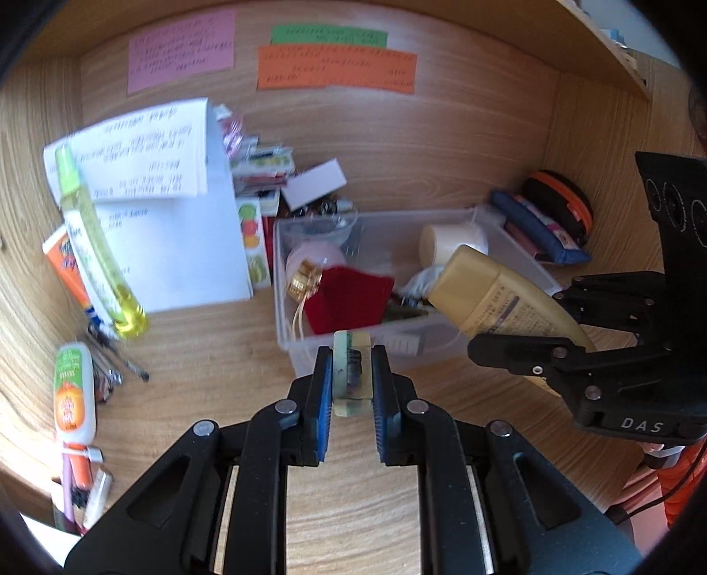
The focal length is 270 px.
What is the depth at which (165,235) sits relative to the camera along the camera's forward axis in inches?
8.53

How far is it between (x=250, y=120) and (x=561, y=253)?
47.0 centimetres

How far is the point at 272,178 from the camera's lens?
235 millimetres

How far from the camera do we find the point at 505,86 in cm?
30.8

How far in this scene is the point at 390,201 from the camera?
412mm

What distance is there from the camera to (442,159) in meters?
0.39

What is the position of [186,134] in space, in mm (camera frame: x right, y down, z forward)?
(-111, -100, 134)

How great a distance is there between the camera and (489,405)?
20.3cm

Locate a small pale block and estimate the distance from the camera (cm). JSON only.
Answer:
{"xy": [352, 376], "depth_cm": 11.0}

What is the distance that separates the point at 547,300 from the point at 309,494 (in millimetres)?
190

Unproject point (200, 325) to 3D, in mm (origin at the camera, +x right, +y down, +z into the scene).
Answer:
(-163, 42, 254)

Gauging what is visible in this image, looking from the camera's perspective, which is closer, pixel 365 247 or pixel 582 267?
pixel 365 247

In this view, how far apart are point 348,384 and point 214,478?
0.07 metres

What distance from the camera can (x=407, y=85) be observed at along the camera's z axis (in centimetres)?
29.4

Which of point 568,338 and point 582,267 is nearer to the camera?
point 568,338

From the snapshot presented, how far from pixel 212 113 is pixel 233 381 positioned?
21.5 centimetres

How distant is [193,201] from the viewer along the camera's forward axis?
20.6 cm

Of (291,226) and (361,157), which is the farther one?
(361,157)
